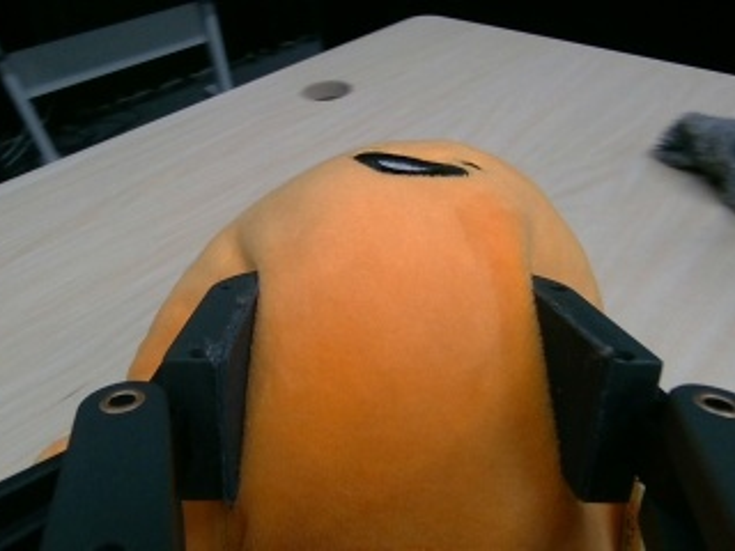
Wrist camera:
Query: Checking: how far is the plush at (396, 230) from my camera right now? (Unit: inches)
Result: 3.4
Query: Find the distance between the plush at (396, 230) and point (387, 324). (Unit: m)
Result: 0.017
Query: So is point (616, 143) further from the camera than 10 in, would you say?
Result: Yes
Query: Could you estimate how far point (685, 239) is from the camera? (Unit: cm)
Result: 31.0
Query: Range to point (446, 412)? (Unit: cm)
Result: 7.9
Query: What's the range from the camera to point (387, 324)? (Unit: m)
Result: 0.081
